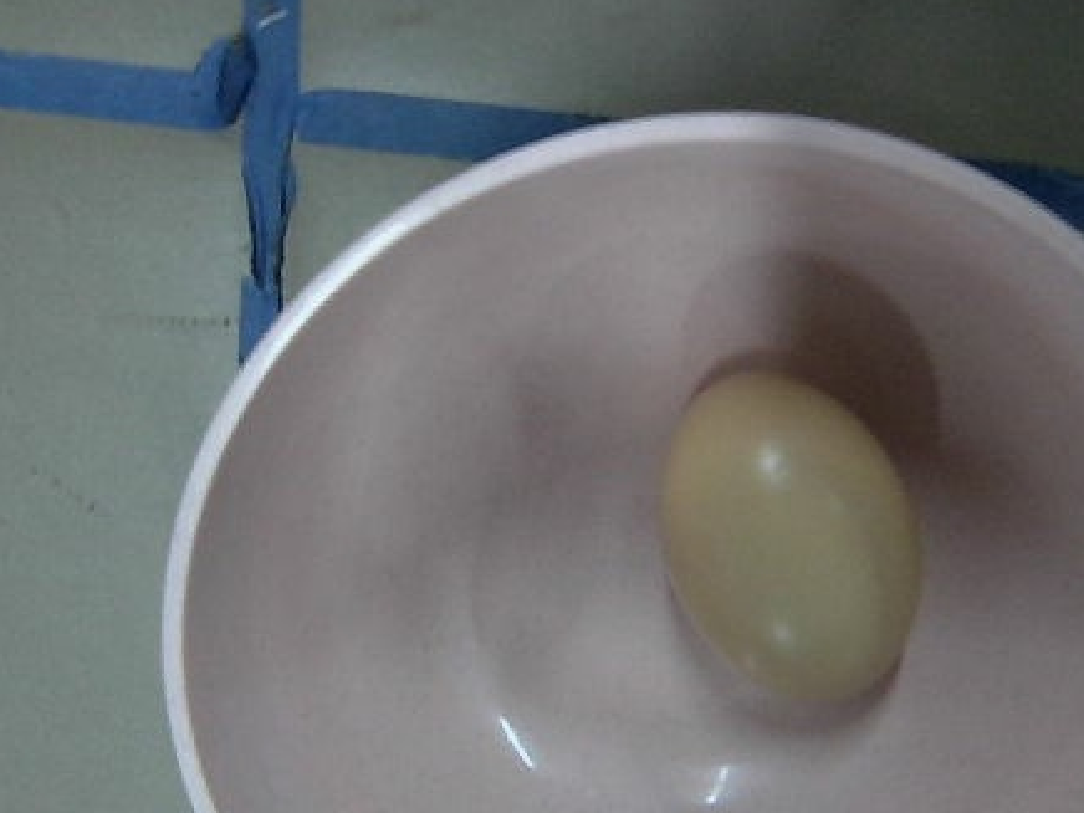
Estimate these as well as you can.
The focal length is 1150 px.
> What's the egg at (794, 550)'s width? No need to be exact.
4 cm
